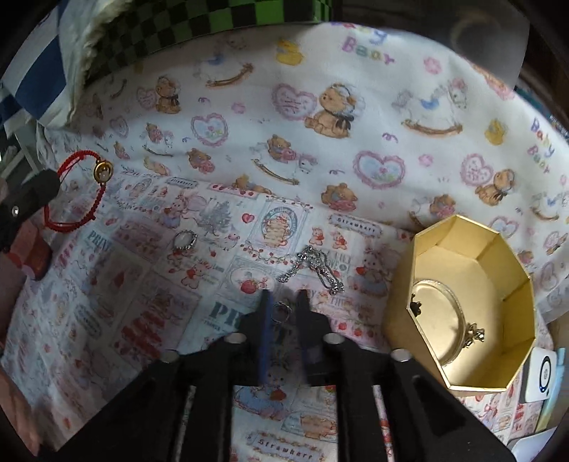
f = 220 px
Give me the range from the camera to point (333,259).
a) 0.056 m
b) 0.091 m
c) 0.150 m
d) 0.245 m
c) 0.150 m
Where along the depth axis is point (336,129), counting from the camera?
a) 0.121 m
b) 0.069 m
a) 0.121 m
Give me the range from the camera to point (316,334).
a) 0.084 m
b) 0.012 m
c) 0.044 m
d) 0.023 m
a) 0.084 m
Are the camera and point (394,360) separated by more than 0.02 m?
a) No
b) Yes
b) Yes
camera to point (195,299) distance pls
a) 0.066 m
b) 0.135 m
b) 0.135 m
Checking: how far is point (303,337) from my camera right now?
a) 0.082 m
b) 0.051 m
c) 0.135 m
d) 0.220 m
a) 0.082 m
